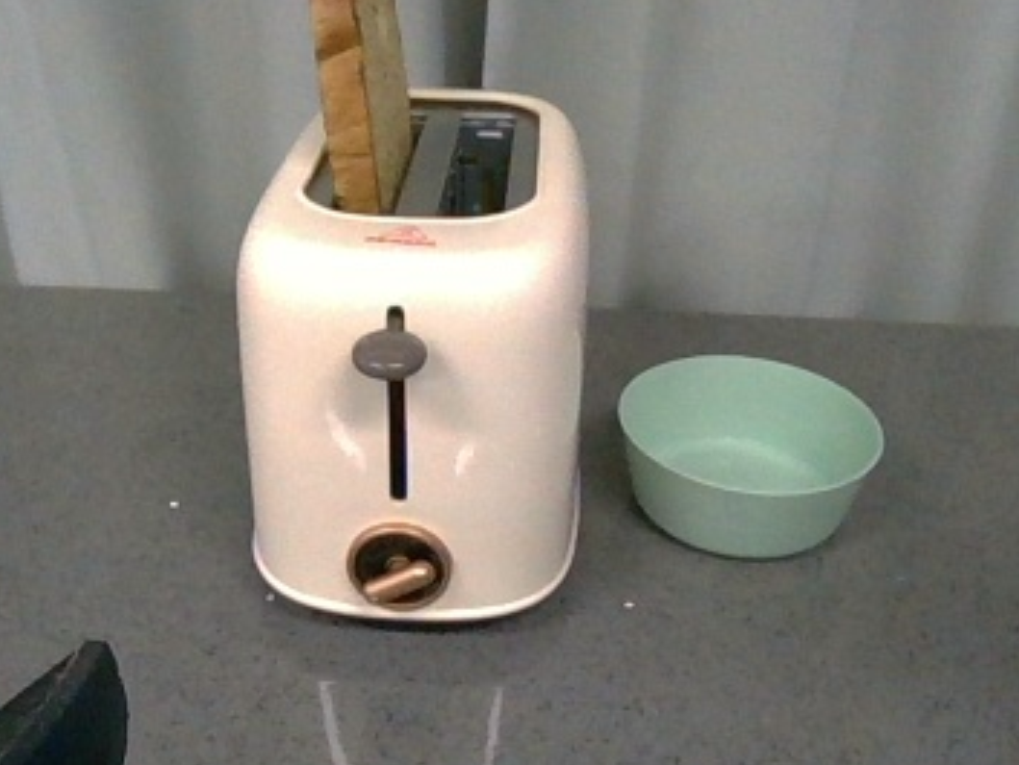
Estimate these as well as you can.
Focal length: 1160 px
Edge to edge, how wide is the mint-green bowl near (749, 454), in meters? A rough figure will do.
Approx. 0.11 m
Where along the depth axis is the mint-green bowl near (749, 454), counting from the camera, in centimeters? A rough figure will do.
Approx. 58 cm
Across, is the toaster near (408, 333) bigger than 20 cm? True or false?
False
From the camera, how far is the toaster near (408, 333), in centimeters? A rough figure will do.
Approx. 38 cm
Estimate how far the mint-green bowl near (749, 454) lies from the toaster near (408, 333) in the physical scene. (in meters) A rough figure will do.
Approx. 0.26 m
